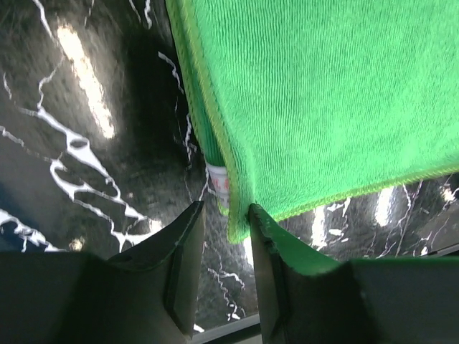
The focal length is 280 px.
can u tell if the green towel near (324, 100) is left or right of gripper Hmm, right.
